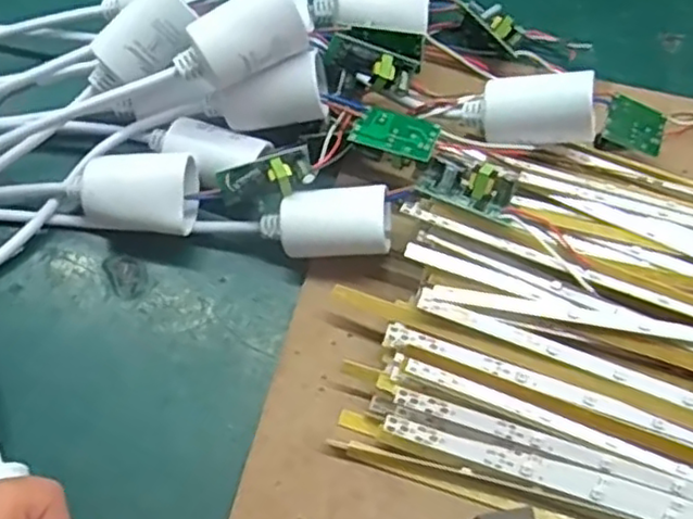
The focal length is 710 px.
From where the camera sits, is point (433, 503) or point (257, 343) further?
point (257, 343)

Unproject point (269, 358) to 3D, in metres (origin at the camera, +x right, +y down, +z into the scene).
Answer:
(-0.031, 0.040, 0.287)

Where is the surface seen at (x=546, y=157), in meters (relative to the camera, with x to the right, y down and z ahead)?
(0.088, -0.044, 0.312)

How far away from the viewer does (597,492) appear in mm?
251

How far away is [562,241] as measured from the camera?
274 millimetres

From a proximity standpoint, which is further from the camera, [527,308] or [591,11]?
[591,11]

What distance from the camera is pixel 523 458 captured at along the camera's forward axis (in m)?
0.254

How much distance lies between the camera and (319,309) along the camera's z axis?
0.294 m

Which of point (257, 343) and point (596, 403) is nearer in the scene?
point (596, 403)

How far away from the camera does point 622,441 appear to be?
256 mm

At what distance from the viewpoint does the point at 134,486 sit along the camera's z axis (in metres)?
0.258

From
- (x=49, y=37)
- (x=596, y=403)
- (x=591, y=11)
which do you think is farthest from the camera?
(x=591, y=11)

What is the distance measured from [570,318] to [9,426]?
0.691 feet

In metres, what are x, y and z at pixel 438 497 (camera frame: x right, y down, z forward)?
(0.034, 0.087, 0.261)

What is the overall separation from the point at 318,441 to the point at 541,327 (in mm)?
94

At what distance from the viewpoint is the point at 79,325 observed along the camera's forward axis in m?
0.292

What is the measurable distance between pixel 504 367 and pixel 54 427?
6.62 inches

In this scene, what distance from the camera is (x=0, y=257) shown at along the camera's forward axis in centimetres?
30.3

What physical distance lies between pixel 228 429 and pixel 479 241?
4.70 inches

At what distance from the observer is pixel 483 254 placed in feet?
0.903

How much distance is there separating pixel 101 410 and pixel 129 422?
12mm

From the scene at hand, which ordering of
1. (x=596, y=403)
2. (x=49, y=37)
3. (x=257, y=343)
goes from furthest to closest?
(x=49, y=37)
(x=257, y=343)
(x=596, y=403)

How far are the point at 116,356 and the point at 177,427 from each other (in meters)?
0.040
